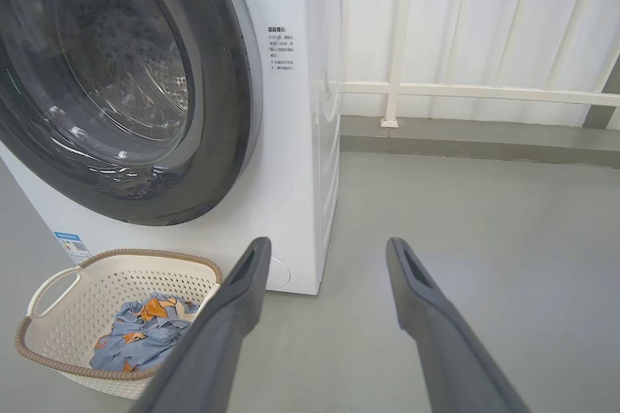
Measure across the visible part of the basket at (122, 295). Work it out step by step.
Actual span ≈ 22.4 cm
Endpoints: (64, 375), (155, 250)
Span in pixels = sqrt((155 - 64)^2 + (375 - 250)^2) = 155 px
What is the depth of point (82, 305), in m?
0.50
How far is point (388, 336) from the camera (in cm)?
52.4
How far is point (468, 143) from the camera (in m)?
1.08
